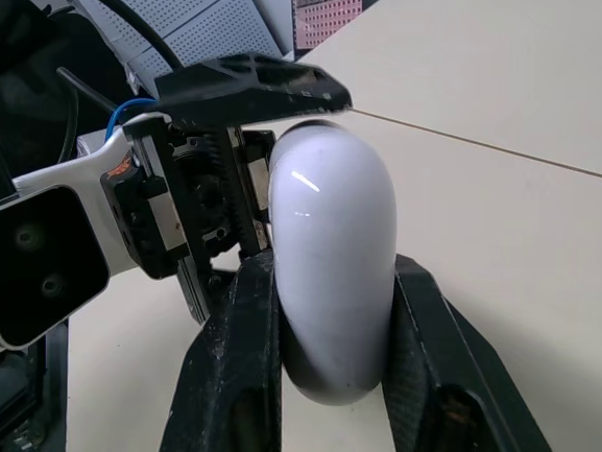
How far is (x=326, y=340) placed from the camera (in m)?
0.07

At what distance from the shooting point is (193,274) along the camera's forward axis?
15.5cm

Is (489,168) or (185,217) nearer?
(185,217)

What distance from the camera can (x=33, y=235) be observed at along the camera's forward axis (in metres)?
0.14

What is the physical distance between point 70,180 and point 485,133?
31.2 centimetres

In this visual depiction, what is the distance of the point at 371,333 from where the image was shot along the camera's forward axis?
69mm

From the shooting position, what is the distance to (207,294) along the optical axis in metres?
0.16

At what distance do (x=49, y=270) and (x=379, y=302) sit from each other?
124mm

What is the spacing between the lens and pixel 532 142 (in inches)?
12.06

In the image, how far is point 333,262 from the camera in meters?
0.06

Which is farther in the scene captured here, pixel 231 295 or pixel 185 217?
pixel 185 217

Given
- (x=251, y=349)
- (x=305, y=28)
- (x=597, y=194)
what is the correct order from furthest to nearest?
(x=305, y=28) > (x=597, y=194) > (x=251, y=349)

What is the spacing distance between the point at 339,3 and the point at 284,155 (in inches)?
40.74

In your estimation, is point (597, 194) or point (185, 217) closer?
point (185, 217)

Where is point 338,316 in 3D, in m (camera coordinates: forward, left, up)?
(0.066, -0.006, -0.015)

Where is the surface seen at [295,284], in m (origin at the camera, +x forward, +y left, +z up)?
(0.066, 0.001, -0.009)

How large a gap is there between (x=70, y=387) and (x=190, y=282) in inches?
10.73

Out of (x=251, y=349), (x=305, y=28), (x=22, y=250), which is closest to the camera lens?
(x=251, y=349)

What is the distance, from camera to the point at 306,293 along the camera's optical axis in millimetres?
66

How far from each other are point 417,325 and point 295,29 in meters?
1.21

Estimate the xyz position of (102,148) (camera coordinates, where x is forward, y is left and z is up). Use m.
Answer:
(0.157, 0.078, 0.030)

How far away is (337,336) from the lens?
0.07 m

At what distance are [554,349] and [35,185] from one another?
0.774 ft
